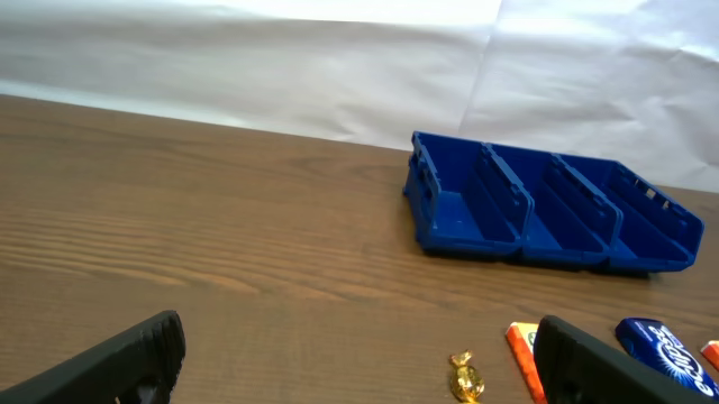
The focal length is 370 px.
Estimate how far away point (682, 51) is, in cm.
53.2
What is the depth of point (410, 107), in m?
0.571
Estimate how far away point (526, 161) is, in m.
0.491
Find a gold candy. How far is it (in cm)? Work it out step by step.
Location: (465, 377)
Edge pixels: (450, 378), (479, 376)
Span in the image = sqrt((479 - 450)**2 + (378 - 376)**2) = 29 px
Physical span ~ 2.1 cm
Distance = focal length * physical span / span in the image = 370 * 2.1 / 29 = 26.8 cm
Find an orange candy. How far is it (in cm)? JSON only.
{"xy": [525, 343], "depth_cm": 29.8}
